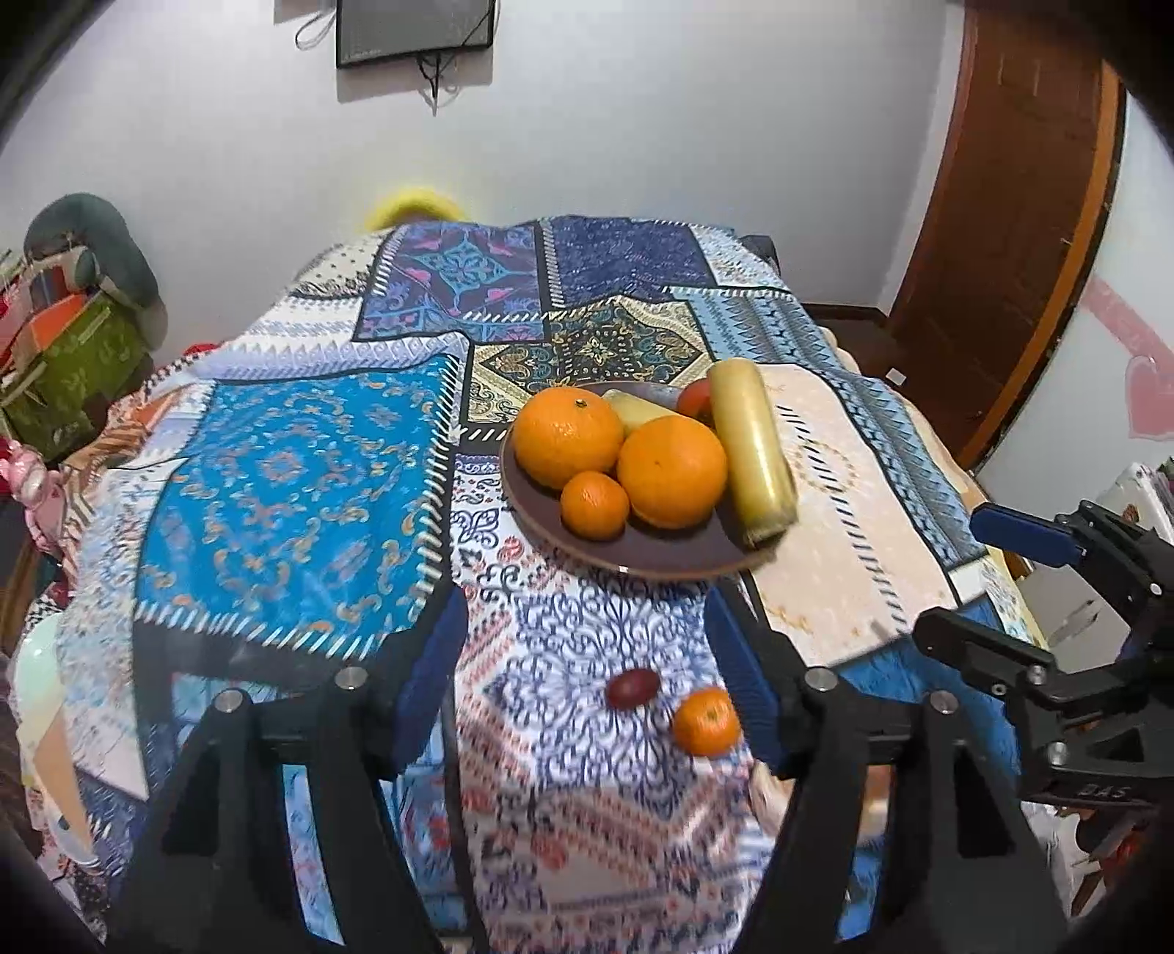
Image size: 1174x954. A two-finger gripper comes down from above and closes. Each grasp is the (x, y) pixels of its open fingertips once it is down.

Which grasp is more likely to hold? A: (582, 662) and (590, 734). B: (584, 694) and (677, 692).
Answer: B

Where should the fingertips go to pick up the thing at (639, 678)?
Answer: [[630, 655], [632, 733]]

